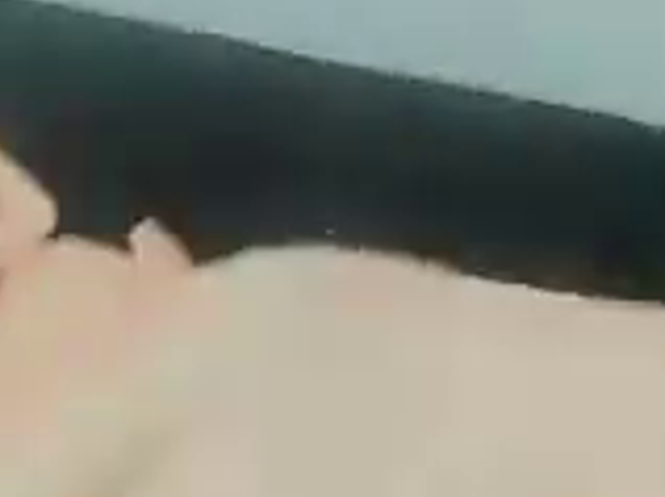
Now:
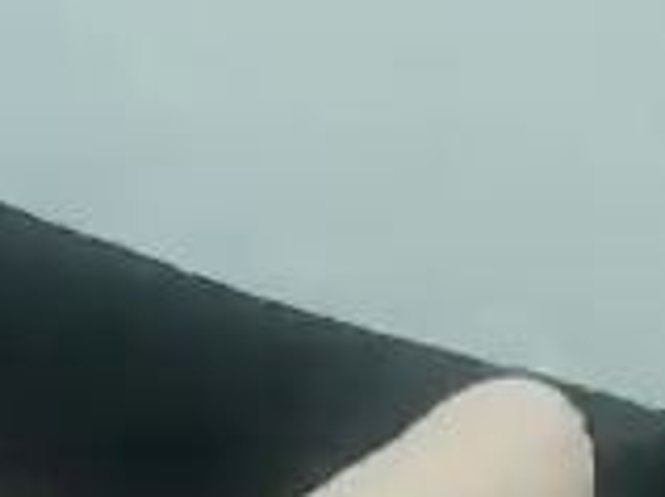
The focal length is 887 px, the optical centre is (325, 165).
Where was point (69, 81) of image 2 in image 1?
out of view
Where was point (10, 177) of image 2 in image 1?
out of view
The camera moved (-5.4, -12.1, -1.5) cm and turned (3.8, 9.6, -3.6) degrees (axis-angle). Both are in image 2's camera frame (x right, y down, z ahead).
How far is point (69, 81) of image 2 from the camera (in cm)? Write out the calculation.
Match in image 1: out of view, so can't triangulate
Estimated depth ≈ 65.5 cm
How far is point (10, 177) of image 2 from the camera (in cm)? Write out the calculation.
Match in image 1: out of view, so can't triangulate
Estimated depth ≈ 68.9 cm
